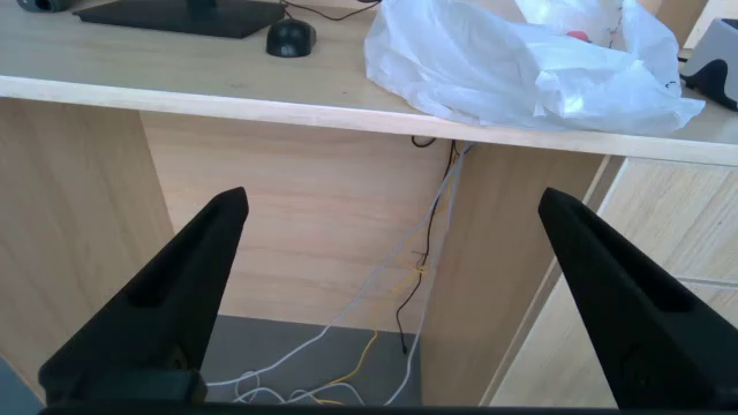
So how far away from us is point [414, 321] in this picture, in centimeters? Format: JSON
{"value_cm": 121.4}

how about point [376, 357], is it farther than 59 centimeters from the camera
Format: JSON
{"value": true}

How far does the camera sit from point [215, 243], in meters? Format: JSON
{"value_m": 0.100}

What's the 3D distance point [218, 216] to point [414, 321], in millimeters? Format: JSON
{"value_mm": 1178}

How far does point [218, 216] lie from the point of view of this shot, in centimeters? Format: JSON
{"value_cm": 10.8}

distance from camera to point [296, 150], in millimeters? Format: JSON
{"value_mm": 915}

